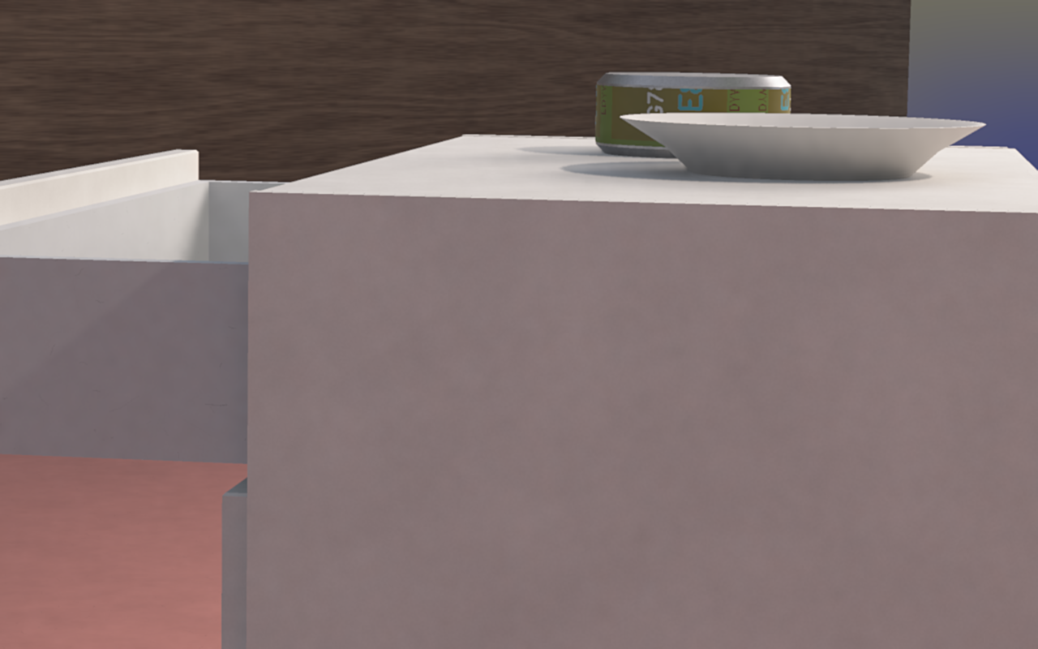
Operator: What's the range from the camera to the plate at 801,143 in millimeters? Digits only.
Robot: 976
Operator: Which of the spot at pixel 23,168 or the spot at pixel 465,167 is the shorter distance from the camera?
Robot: spot at pixel 465,167
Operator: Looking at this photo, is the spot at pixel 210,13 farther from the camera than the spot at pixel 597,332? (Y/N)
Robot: Y
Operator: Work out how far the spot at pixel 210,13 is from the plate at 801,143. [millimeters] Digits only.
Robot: 4080
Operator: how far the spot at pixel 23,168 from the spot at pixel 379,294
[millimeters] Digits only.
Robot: 3913
